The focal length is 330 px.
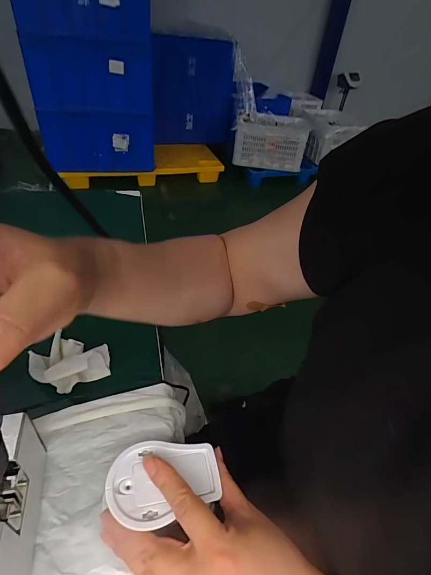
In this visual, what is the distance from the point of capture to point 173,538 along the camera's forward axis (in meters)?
0.242

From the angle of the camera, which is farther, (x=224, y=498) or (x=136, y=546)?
(x=224, y=498)

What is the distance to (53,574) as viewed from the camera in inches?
10.03

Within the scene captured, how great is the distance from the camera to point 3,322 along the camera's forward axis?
13.7 centimetres

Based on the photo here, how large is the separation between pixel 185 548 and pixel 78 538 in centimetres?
9.9

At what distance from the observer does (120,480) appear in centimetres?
26.1

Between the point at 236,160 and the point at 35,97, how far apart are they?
1247mm

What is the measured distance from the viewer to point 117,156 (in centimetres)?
204.0

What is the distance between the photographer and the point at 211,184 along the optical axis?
234.3 cm

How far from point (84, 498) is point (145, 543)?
0.087 meters

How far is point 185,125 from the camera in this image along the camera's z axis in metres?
2.477

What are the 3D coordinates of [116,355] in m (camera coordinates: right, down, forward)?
(-0.123, 0.084, 0.411)

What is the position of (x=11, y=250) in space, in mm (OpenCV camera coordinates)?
(-97, -18, 159)

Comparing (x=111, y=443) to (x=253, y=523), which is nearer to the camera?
(x=253, y=523)

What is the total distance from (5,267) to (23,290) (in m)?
0.022

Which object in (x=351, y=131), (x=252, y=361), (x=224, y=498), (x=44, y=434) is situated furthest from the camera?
(x=351, y=131)

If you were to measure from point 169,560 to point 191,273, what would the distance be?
0.212m

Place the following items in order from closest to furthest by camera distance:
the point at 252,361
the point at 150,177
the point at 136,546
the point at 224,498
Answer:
the point at 136,546, the point at 224,498, the point at 252,361, the point at 150,177

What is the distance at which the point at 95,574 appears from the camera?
0.844 ft

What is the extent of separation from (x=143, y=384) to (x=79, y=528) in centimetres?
14.1

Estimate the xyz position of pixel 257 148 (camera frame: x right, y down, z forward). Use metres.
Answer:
(0.290, -0.972, 2.321)

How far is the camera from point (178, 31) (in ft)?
7.256
